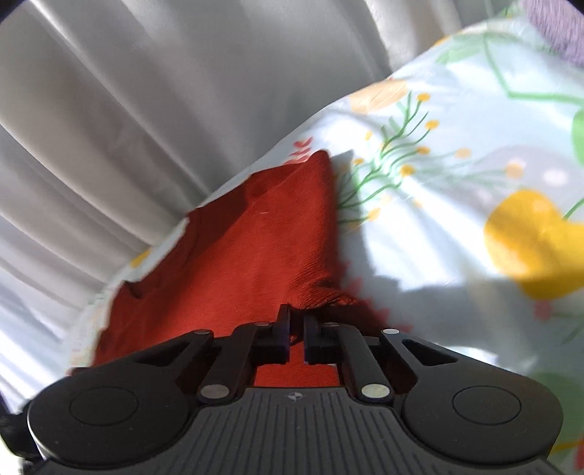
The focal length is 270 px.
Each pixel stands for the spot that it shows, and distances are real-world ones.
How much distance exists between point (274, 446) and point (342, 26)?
1.281 ft

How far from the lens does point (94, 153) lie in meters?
0.282

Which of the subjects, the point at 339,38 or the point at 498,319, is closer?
the point at 498,319

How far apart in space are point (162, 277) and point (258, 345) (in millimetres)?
259

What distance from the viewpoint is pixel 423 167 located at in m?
0.175

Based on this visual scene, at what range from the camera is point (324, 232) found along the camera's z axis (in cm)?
17.6

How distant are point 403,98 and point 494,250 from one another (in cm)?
18.4

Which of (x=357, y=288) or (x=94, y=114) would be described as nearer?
(x=357, y=288)

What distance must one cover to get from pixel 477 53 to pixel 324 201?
0.218m

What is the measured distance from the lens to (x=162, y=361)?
0.070 m

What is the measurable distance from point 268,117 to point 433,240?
27.4cm

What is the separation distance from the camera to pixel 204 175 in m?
0.372

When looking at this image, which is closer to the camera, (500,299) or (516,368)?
(516,368)

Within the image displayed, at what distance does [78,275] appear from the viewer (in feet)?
1.442

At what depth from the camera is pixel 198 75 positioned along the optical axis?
26.6 centimetres

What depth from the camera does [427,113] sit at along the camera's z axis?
20.1 centimetres

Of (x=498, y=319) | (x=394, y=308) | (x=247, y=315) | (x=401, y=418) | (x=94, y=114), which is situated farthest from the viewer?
(x=94, y=114)

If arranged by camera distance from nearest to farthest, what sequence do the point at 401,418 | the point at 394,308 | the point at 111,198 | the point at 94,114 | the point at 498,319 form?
the point at 401,418, the point at 498,319, the point at 394,308, the point at 94,114, the point at 111,198

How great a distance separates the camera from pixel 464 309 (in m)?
0.115

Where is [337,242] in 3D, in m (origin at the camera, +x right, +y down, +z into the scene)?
(0.029, -0.005, 0.191)

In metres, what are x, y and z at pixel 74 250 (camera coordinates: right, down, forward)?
(-0.413, 0.003, 0.382)

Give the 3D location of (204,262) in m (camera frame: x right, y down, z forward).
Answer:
(-0.089, 0.013, 0.252)

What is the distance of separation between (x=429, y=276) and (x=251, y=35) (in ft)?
1.014
